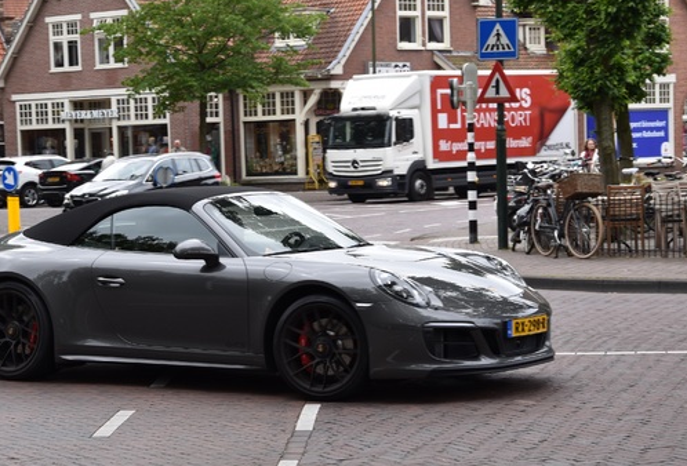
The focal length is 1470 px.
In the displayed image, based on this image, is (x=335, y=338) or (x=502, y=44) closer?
(x=335, y=338)

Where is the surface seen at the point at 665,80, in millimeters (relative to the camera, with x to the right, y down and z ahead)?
(12986, -6146, 59658)

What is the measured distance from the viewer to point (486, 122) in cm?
4340

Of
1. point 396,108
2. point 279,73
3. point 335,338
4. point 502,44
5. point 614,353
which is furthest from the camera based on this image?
point 279,73

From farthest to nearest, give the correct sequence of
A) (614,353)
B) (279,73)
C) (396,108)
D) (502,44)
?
(279,73) > (396,108) > (502,44) > (614,353)

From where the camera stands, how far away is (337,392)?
926 centimetres

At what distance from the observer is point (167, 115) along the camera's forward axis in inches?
2211

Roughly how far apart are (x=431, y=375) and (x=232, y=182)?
148 ft

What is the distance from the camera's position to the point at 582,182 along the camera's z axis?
65.0ft

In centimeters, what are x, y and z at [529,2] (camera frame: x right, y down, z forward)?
(285, -355, 2267)

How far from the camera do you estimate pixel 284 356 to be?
30.9 ft

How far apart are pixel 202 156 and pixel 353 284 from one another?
27.2 metres

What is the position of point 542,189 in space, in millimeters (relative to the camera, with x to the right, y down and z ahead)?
(2828, -617, 20961)

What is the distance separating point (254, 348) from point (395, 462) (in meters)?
2.29

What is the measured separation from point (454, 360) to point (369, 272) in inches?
30.2

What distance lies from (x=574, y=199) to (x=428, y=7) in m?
35.9

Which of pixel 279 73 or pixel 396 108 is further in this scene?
pixel 279 73

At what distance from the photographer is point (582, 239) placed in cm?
2012

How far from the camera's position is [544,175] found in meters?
23.7

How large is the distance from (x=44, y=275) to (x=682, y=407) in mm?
4444

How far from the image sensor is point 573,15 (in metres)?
22.4

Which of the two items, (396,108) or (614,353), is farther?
(396,108)

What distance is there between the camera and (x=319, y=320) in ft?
30.7
